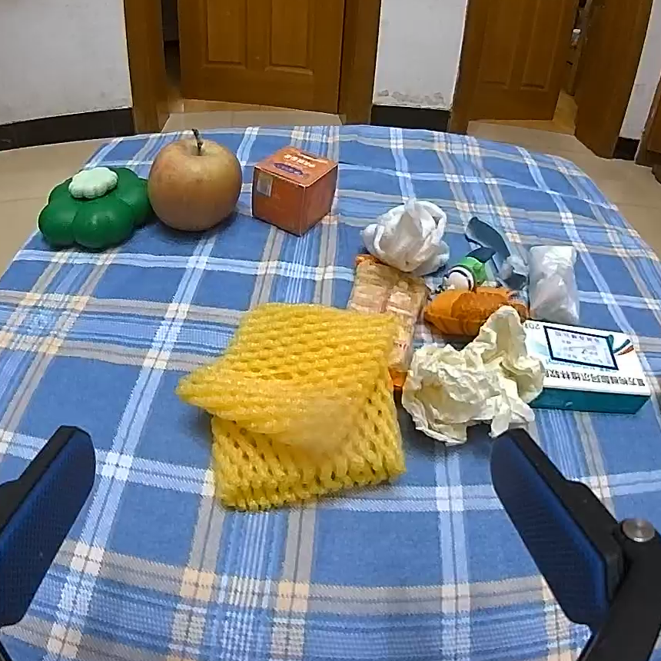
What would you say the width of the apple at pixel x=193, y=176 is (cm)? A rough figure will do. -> 7
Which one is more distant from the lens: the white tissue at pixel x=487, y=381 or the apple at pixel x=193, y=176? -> apple
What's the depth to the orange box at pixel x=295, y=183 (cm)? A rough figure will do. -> 31
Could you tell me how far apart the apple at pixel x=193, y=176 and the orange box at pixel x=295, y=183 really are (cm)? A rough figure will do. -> 7
